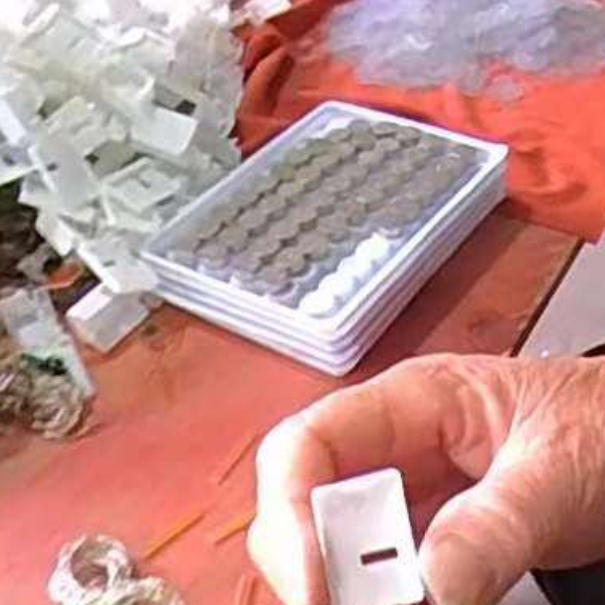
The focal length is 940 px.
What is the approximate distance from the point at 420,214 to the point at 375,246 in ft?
0.08

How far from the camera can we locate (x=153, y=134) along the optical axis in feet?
1.26

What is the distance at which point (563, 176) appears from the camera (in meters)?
0.42

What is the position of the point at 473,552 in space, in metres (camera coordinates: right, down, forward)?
(0.035, 0.052, 0.195)

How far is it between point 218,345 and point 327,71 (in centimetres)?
21.8

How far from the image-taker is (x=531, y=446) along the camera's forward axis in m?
0.22

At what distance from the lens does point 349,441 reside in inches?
8.84

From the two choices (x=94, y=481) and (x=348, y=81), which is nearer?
(x=94, y=481)

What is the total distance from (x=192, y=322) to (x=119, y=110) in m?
0.10

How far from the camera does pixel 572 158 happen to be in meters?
0.43

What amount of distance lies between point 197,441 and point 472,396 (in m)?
0.12

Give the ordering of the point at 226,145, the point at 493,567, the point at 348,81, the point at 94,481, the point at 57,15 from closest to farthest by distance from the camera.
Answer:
the point at 493,567
the point at 94,481
the point at 57,15
the point at 226,145
the point at 348,81

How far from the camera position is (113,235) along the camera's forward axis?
0.37 metres

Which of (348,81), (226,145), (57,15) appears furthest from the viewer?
(348,81)

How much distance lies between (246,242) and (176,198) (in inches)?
2.01

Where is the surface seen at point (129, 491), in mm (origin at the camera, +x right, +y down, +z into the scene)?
(-55, 60, 311)

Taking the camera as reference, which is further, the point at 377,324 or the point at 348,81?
the point at 348,81

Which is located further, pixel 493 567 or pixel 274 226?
pixel 274 226

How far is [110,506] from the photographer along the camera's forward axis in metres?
0.31

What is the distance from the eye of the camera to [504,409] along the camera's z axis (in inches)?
9.26

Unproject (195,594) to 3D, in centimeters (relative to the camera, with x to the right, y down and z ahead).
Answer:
(-3.1, 8.5, 28.2)

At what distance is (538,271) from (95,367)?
176 mm

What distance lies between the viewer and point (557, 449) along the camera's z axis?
0.722 feet
